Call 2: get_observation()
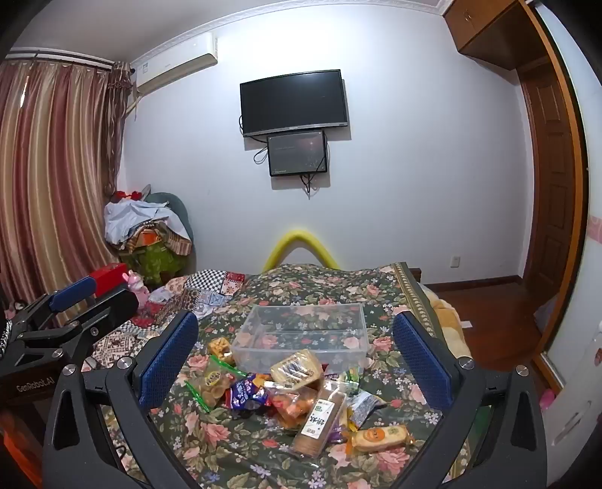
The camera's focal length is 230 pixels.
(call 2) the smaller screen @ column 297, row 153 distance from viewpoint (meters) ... 1.4
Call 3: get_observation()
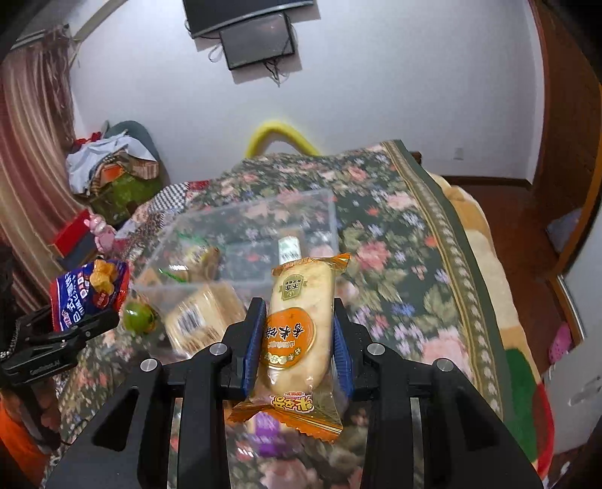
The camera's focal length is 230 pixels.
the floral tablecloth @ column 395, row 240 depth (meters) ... 0.3
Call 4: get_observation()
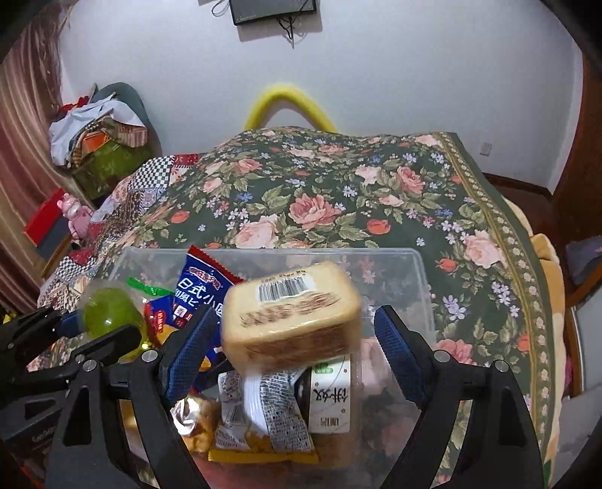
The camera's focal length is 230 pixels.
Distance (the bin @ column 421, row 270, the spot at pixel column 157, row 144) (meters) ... 1.7
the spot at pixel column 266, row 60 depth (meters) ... 0.9
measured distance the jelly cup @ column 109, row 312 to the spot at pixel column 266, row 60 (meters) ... 1.3
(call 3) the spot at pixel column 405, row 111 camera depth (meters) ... 1.1
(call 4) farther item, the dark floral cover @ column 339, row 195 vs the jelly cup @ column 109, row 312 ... dark floral cover
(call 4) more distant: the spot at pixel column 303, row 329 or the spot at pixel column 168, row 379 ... spot at pixel column 303, row 329
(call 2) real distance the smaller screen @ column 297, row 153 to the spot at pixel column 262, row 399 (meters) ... 1.4
